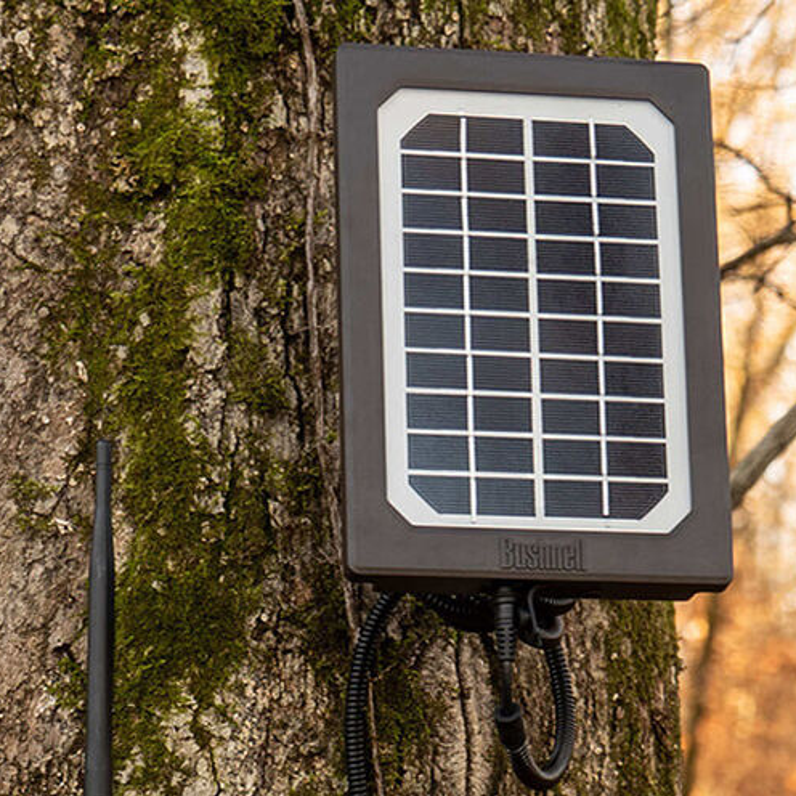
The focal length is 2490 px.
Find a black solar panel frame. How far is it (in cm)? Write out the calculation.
Location: (365, 349)
Edges: (495, 55), (562, 589)
Apparent span = √((562 - 495)² + (589 - 55)²) = 538 px
True span ≈ 22.4 cm
Distance = focal length × true span / apparent span = 2490 × 22.4 / 538 = 103.7 cm
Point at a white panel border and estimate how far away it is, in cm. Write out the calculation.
Location: (668, 283)
Edges: (501, 93), (568, 530)
Apparent span = √((568 - 501)² + (530 - 93)²) = 442 px
True span ≈ 18.7 cm
Distance = focal length × true span / apparent span = 2490 × 18.7 / 442 = 105.3 cm
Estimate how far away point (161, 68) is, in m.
1.126
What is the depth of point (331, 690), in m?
1.092
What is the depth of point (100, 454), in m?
1.078
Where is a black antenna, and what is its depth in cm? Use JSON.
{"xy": [100, 658], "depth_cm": 105.3}
